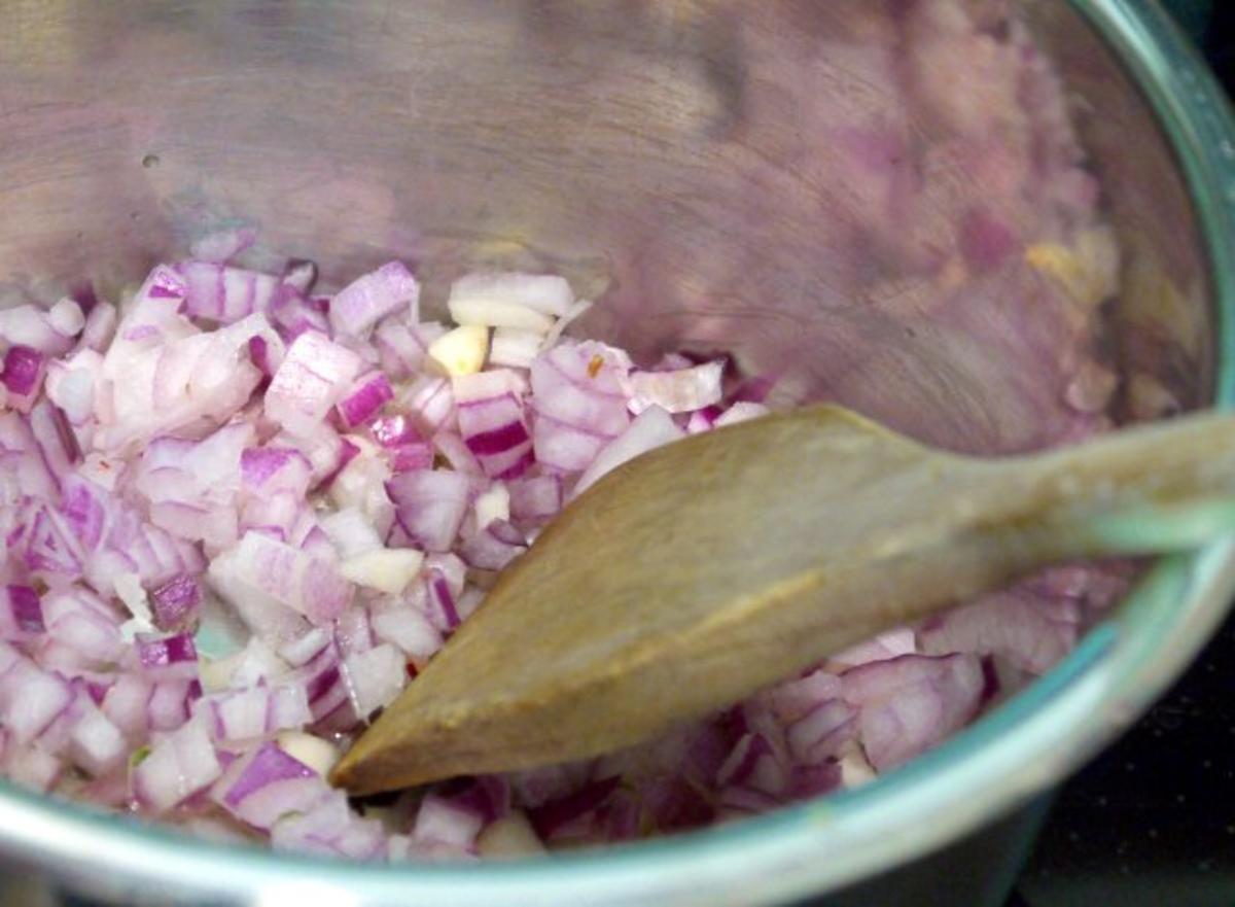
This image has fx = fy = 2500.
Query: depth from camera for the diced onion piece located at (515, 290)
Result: Roughly 13.1 inches from the viewpoint.
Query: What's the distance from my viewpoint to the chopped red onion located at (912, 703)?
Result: I'd say 11.6 inches.
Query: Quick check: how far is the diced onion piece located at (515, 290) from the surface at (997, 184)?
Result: Close to 2.9 inches.
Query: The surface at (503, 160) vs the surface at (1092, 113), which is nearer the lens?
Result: Pretty sure it's the surface at (1092, 113).
